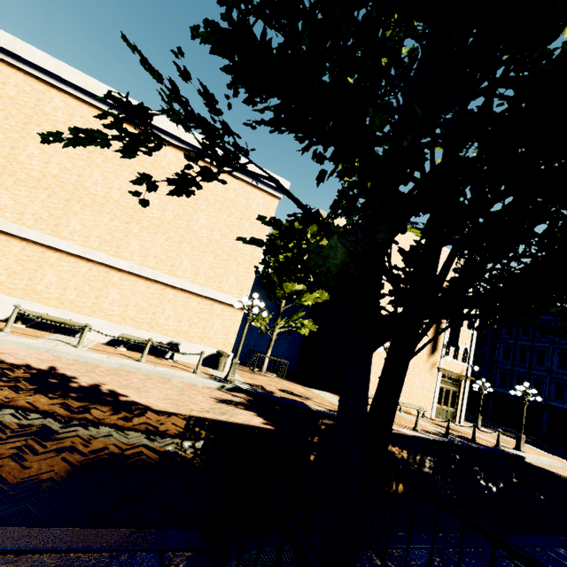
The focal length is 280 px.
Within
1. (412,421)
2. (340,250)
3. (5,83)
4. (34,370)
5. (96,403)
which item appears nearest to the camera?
(340,250)

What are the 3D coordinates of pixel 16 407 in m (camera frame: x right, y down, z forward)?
(-4.38, 2.04, 4.64)

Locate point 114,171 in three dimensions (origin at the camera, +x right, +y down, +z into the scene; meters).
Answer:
(-7.40, -4.92, 12.44)

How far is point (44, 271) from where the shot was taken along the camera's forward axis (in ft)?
36.8

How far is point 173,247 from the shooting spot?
1320 centimetres

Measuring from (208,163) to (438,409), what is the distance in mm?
21525

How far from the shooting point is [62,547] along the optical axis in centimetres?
230

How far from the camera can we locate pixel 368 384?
7.31 ft

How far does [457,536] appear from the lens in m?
4.33

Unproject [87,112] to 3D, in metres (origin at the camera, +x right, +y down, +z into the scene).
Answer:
(-8.43, -7.36, 12.17)

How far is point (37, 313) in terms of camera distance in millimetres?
10633

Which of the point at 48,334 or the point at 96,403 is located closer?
the point at 96,403

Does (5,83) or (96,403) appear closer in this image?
(96,403)

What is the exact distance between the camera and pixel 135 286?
1246 cm

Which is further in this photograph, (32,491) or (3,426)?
(3,426)

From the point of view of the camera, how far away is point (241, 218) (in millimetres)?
14625

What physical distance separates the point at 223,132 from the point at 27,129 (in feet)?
46.0

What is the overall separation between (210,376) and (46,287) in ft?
24.1

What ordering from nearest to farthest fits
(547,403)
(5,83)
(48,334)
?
(48,334) → (5,83) → (547,403)

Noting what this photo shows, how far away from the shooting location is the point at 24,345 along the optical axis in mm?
8086

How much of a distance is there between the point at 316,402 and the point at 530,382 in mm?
30868

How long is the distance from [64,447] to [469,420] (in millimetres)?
33650

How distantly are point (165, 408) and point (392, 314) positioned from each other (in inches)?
246
